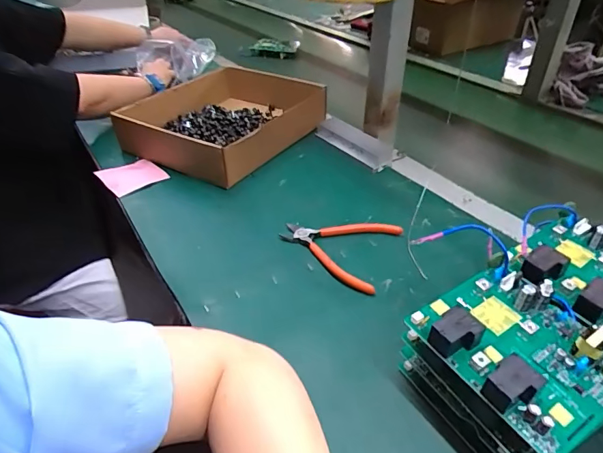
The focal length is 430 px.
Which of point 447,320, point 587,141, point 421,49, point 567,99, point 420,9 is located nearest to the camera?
point 447,320

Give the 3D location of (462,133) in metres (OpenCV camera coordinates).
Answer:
(0.292, -0.169, 0.787)

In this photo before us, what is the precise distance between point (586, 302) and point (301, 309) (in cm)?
25.7

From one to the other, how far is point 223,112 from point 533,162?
526mm

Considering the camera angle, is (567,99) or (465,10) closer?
(567,99)

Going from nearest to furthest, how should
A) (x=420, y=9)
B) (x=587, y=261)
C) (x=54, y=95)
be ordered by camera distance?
1. (x=587, y=261)
2. (x=54, y=95)
3. (x=420, y=9)

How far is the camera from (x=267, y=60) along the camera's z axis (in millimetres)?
1116

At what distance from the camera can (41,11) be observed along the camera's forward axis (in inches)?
34.55

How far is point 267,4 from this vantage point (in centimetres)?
164.9

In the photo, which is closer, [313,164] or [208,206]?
[208,206]

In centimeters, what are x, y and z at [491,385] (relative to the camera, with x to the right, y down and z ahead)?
(12.8, 10.8, 29.2)

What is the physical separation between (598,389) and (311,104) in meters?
0.589

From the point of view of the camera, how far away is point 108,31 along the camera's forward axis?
37.56 inches

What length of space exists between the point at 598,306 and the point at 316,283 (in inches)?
10.29

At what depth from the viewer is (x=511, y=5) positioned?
3.699 ft

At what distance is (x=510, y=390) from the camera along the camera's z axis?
0.920ft

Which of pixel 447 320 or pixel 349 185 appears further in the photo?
pixel 349 185

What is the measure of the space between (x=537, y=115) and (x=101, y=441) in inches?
37.60

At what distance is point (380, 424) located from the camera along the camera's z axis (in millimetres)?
360

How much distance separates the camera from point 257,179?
659 millimetres

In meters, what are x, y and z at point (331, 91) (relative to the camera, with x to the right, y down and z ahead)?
(0.071, -0.323, 1.032)

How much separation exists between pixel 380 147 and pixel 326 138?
0.107m

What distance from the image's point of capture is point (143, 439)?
0.236 m
